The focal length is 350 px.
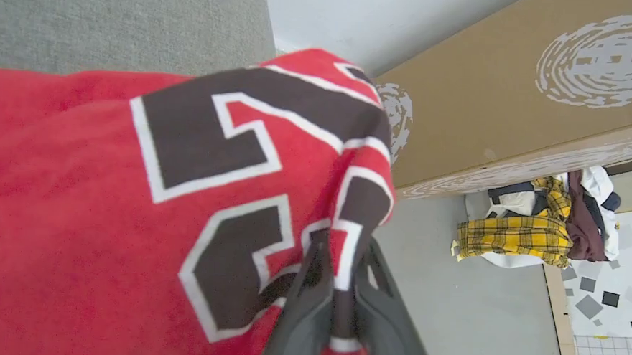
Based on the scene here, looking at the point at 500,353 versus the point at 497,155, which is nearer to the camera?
the point at 497,155

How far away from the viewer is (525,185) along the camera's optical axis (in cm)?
95.3

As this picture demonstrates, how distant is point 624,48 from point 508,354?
1.02 metres

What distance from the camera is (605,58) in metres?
0.47

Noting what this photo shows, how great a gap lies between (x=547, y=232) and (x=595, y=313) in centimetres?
73.9

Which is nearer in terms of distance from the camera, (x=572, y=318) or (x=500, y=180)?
(x=500, y=180)

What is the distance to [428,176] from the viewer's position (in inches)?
26.40

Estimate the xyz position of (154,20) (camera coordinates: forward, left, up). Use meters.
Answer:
(0.201, 0.086, 0.084)

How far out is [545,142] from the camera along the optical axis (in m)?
0.52

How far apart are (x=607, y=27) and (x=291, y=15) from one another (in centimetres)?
47.6

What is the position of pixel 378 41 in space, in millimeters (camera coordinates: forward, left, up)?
(721, -126, 272)

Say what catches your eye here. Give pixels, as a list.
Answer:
- garment (67, 228)

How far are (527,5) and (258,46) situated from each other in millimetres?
510

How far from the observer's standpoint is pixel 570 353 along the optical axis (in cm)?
133.2

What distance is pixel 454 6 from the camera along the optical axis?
632 mm

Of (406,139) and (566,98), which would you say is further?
(406,139)

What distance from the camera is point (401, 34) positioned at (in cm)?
70.3

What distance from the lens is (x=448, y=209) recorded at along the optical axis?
3.474 feet
